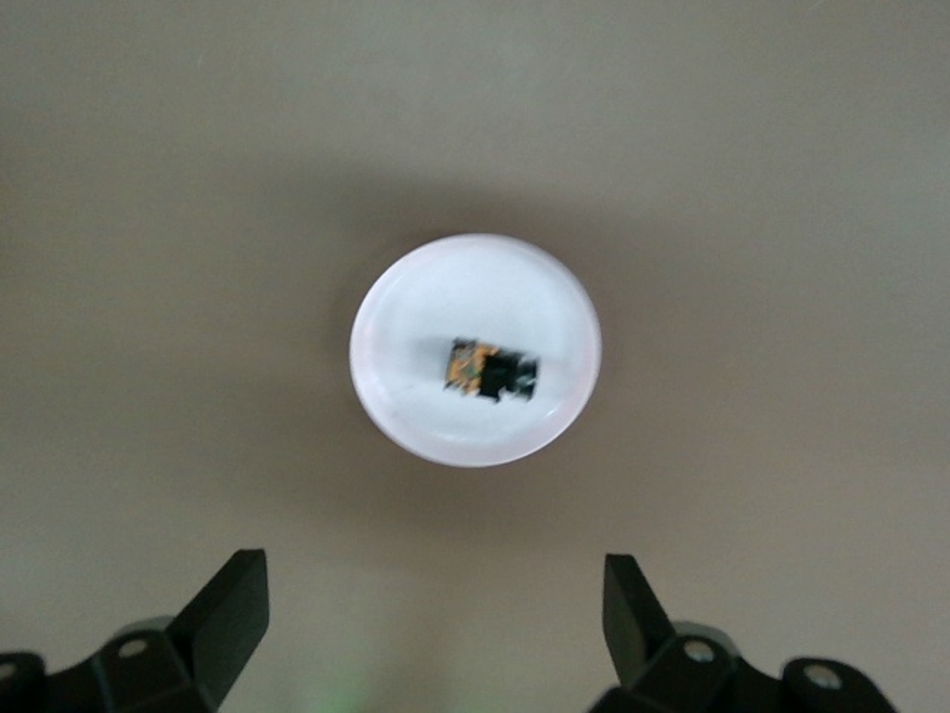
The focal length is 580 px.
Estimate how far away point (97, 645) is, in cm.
55.7
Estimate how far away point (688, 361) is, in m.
0.452
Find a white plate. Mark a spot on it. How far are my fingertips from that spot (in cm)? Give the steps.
Where the fingertips would meet: at (441, 568), depth ≈ 16.4 cm
White plate: at (496, 290), depth ≈ 42.4 cm
Forward = object depth − fingertip depth = 42.4 − 16.4 = 26.0 cm
Right of the fingertips ≈ 2.4 cm
Down from the fingertips ≈ -11.0 cm
Straight-line distance = √(forward² + right² + down²) = √(26.0² + 2.4² + (-11.0)²) = 28.3 cm
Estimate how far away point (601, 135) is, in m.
0.389
